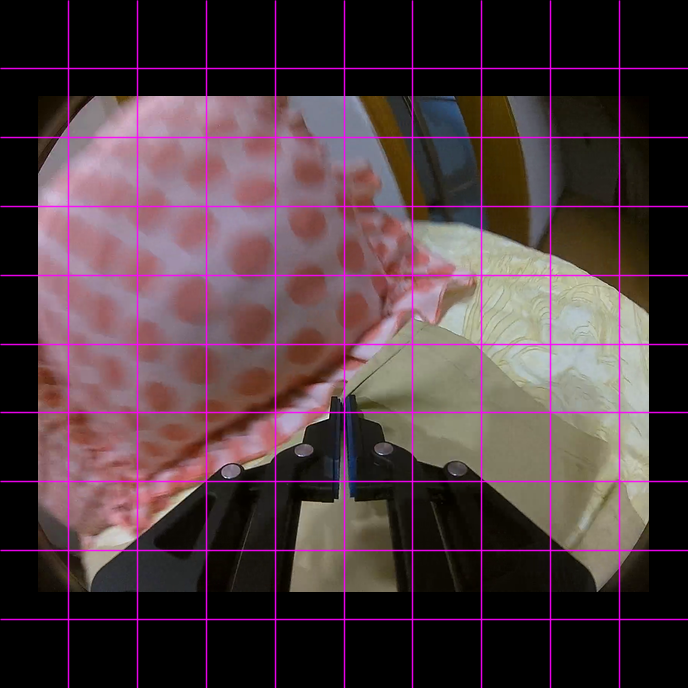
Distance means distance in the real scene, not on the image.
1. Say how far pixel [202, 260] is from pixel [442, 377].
Roughly 154 mm.
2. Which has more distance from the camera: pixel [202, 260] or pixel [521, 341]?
Pixel [521, 341].
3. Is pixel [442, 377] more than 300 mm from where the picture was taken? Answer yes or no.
No.
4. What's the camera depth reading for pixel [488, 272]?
Roughly 186 mm.
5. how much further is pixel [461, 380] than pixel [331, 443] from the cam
Roughly 45 mm.
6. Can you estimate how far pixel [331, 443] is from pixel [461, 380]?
Roughly 91 mm.
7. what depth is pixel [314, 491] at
Roughly 65 mm.
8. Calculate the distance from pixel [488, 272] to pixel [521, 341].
Roughly 89 mm.
